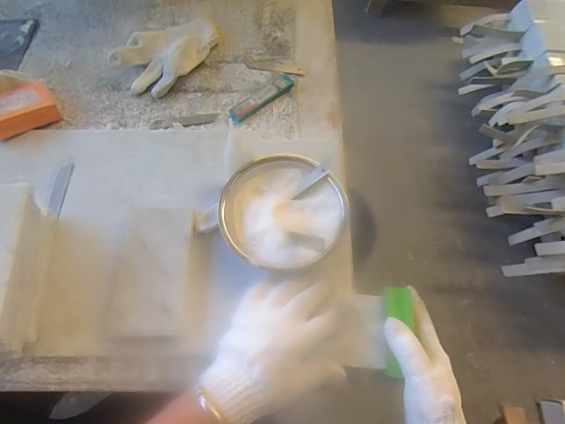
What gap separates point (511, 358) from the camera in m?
1.022

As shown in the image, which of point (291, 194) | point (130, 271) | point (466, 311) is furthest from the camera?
point (466, 311)

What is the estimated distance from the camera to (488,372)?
3.336 feet

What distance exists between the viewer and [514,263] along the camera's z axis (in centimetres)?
122.6

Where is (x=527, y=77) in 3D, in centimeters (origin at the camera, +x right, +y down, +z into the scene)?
(90.7, -49.6, 124.1)

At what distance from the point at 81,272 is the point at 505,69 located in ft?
5.129

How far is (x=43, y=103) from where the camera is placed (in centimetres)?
49.4

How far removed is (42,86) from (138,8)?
22.6 centimetres

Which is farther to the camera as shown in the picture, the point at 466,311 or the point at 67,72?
the point at 466,311

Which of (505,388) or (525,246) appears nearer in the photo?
(505,388)

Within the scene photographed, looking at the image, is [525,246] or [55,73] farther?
[525,246]

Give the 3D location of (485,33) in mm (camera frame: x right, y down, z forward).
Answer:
(847, -748, 1402)

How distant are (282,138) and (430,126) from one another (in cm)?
123.5

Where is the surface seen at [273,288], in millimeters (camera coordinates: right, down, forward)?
(-9, 84, 368)

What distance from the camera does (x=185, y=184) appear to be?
17.63 inches

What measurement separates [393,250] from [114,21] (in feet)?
3.551

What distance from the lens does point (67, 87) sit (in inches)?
21.28

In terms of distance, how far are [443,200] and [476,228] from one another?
173 mm

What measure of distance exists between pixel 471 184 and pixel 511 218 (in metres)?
0.196

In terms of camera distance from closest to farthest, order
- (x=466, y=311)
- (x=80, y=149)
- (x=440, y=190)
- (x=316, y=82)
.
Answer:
1. (x=80, y=149)
2. (x=316, y=82)
3. (x=466, y=311)
4. (x=440, y=190)

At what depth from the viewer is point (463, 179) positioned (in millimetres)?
1369

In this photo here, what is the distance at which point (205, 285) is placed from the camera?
1.317ft

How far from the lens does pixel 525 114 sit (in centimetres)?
116.8
